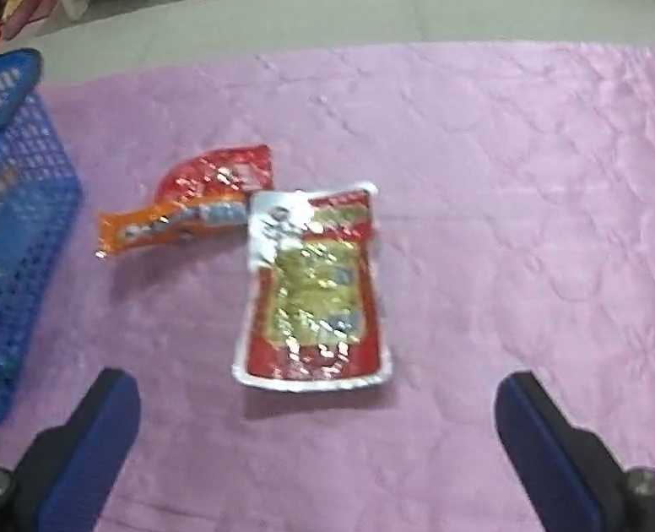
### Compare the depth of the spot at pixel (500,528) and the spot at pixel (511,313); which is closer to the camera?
spot at pixel (500,528)

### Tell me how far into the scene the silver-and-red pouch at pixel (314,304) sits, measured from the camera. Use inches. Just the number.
11.7

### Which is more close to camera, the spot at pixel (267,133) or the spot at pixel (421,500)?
spot at pixel (421,500)

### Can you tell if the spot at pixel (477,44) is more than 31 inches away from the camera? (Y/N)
N

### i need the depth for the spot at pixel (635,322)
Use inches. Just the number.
10.5

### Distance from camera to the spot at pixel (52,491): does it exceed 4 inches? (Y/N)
N

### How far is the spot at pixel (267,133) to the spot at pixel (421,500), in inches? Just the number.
11.3

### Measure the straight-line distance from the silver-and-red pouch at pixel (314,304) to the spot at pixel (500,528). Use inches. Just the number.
6.4

